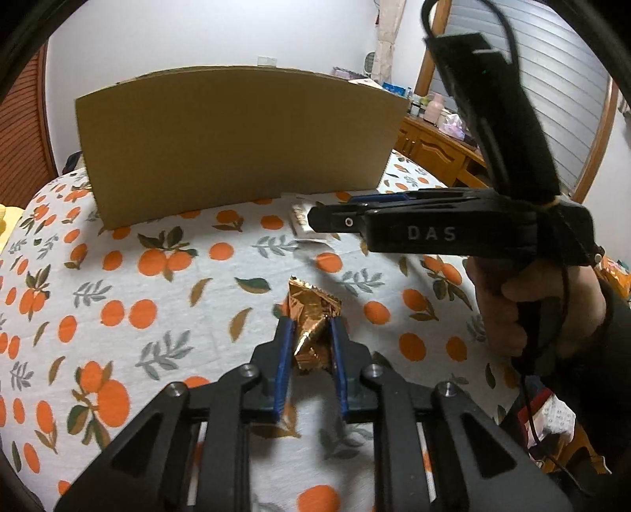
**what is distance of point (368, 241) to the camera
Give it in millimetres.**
Roughly 107 mm.

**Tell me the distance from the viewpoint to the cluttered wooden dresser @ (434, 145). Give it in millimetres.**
Roughly 1192 mm.

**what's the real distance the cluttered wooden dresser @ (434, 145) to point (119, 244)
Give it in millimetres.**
Roughly 1514 mm.

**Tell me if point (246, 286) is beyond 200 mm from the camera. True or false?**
False.

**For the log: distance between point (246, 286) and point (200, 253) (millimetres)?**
Roughly 47 mm.

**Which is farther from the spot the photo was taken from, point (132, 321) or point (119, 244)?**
Point (119, 244).

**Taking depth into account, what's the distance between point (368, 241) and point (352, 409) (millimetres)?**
Roughly 71 mm.

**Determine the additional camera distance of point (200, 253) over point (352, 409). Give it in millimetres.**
Roughly 103 mm.

